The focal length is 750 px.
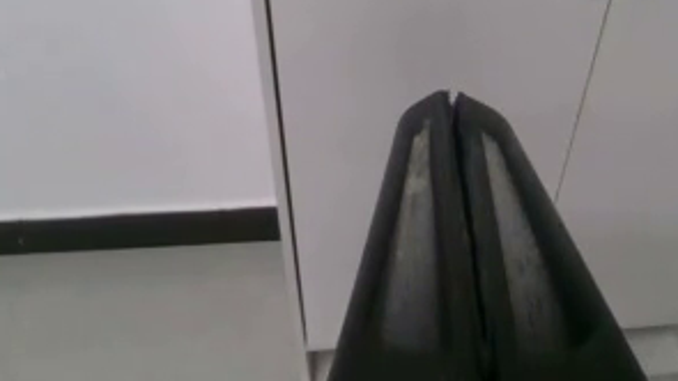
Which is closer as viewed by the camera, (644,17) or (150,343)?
(644,17)

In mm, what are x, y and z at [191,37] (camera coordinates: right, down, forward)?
(-187, -197, 973)

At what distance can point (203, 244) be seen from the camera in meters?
1.27

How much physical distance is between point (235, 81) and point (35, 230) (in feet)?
1.45

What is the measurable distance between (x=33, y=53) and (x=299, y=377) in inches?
22.77

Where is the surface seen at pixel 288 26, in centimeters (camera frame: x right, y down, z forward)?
(-3.8, -12.7, 57.9)

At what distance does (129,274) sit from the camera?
1.24m

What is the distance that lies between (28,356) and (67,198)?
0.24 metres

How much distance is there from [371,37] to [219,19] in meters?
0.41

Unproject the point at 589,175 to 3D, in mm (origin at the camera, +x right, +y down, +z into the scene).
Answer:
(257, -15, 755)

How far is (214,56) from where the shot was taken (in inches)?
39.24

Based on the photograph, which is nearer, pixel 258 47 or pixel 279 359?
pixel 258 47

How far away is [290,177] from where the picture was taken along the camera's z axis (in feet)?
2.29

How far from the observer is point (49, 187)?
116.8cm

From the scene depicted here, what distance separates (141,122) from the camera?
1080mm

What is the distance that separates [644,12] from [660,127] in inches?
5.90

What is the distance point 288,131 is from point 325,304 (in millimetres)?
282

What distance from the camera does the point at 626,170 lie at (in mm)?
754

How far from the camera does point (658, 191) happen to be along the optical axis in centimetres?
78.5

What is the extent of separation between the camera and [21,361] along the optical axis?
1.15m

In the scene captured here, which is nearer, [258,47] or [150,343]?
[258,47]
